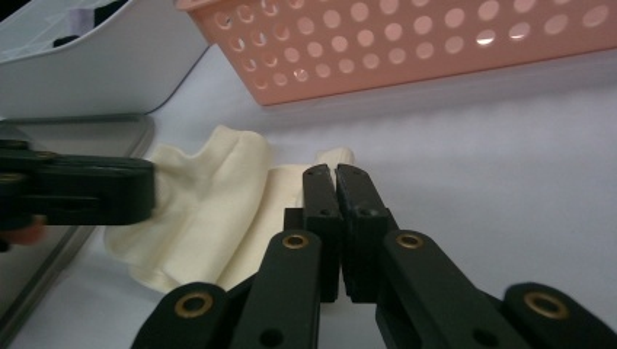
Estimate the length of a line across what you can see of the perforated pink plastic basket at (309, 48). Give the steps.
True span ≈ 19.6 cm
Opposite edges: (224, 52), (581, 52)
Span in pixels = 581 − 224 = 357 px
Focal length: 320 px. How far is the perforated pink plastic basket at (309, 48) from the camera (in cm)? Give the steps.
Depth = focal length × true span ÷ span in pixels = 320 × 19.6 ÷ 357 = 17.6 cm
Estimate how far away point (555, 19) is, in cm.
15.0
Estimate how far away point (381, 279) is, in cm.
7.6
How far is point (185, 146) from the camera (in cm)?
24.0
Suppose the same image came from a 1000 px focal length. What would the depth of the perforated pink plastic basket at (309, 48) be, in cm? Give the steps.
Depth = focal length × true span ÷ span in pixels = 1000 × 19.6 ÷ 357 = 54.9 cm
